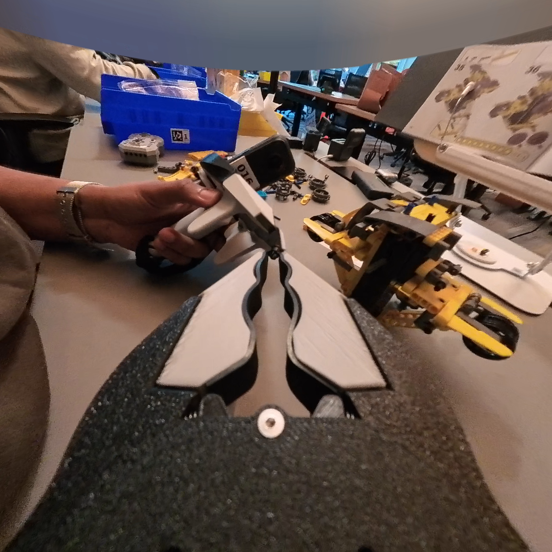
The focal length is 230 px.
How far away does pixel (187, 133) sit from the point where this was shot? 53.5 cm.
How far away does pixel (238, 148) sit from the point where this was shot? 64.4 cm.
How far away does pixel (133, 286) sit from the point where this was shot? 23.7 cm.
How far away does pixel (525, 216) sit from the point where this was shot? 297.2 cm.
How far away does pixel (484, 231) sit from the point where this was shot? 49.2 cm.
